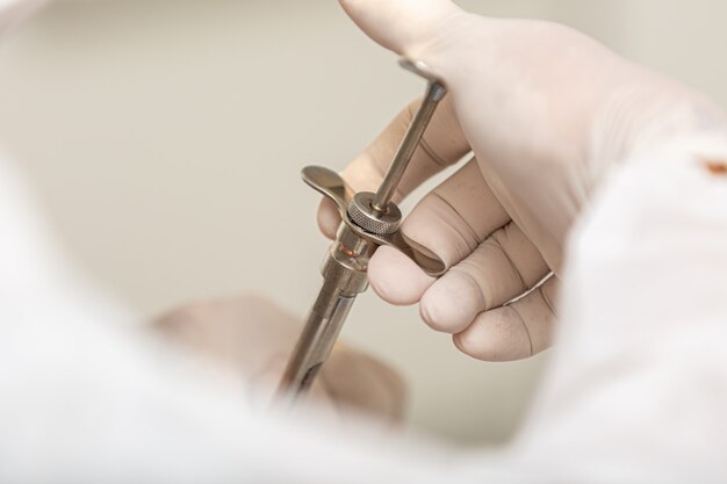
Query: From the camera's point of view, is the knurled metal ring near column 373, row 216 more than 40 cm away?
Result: yes
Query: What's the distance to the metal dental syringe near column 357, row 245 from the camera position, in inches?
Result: 21.7 in
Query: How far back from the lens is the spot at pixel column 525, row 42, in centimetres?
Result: 52.3 cm
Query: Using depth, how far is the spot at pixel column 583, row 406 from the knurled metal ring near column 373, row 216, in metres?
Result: 0.165 m
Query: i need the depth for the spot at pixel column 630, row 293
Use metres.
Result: 0.413 m
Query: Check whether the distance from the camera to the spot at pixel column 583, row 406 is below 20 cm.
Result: no
